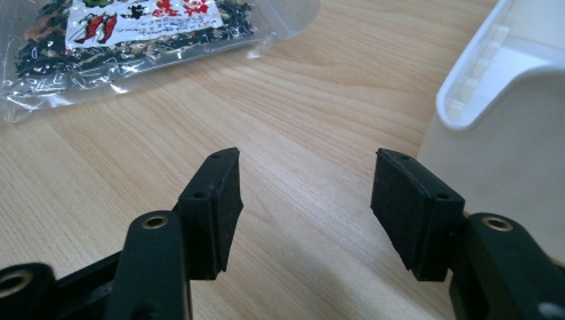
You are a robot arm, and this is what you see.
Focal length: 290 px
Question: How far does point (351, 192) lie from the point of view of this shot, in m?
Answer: I'd estimate 0.160 meters.

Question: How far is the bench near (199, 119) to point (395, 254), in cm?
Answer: Just about 14.3 centimeters.

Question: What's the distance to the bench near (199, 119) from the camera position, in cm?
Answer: Its depth is about 19.4 centimeters.

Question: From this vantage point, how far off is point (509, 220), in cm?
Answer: Looks like 6.8 centimeters.

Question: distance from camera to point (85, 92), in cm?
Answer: Roughly 20.8 centimeters.

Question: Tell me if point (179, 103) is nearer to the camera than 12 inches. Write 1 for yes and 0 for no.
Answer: 1

